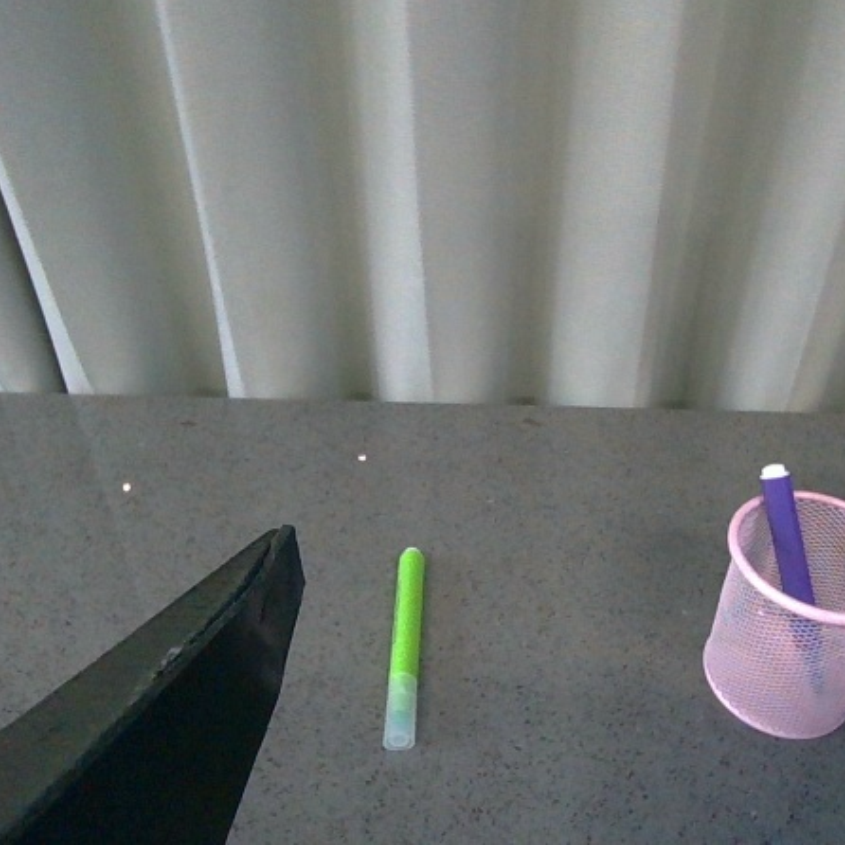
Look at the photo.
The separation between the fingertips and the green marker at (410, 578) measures 0.38 m.
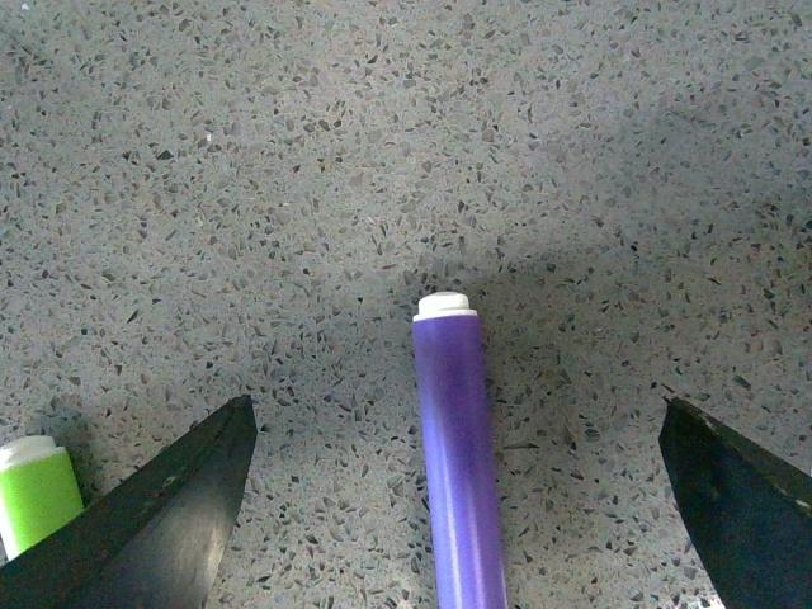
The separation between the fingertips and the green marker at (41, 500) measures 0.09 m.
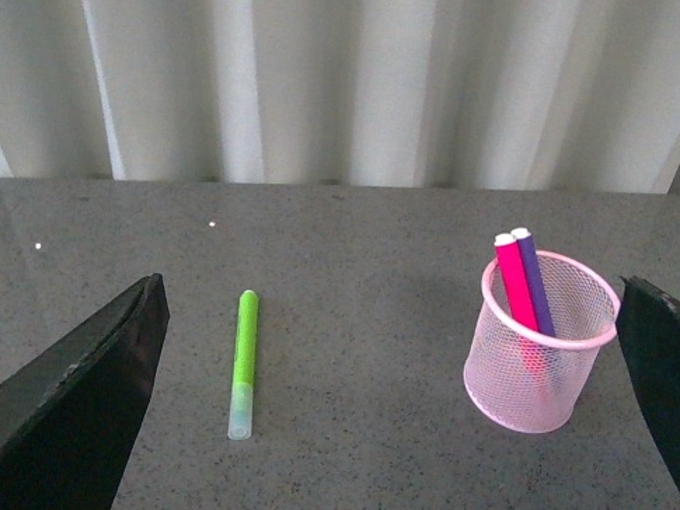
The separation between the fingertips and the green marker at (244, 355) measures 0.35 m.
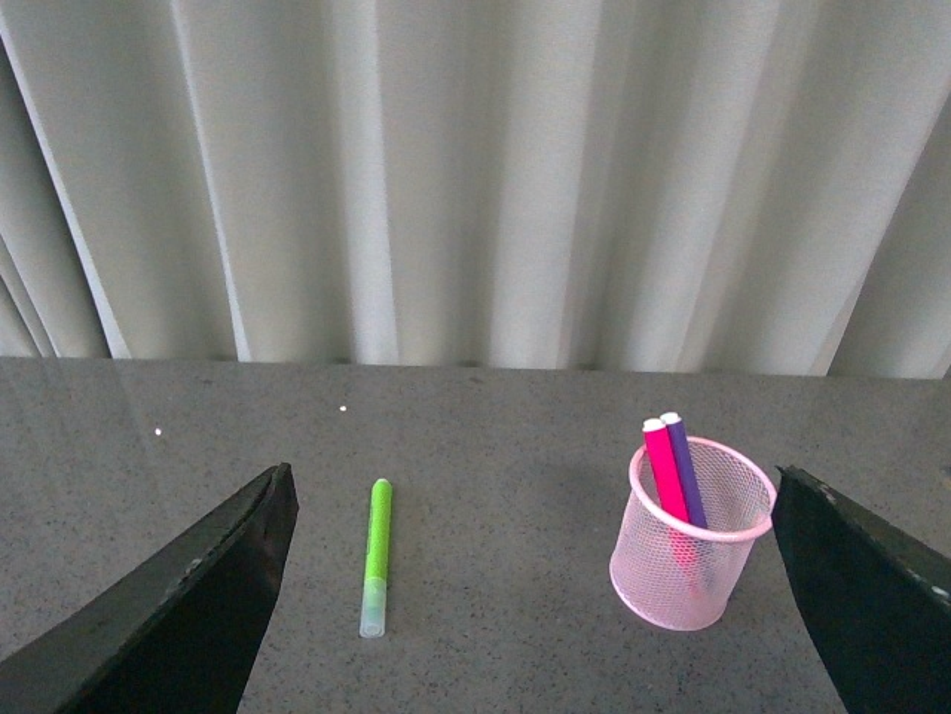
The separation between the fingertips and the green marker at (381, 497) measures 0.38 m.
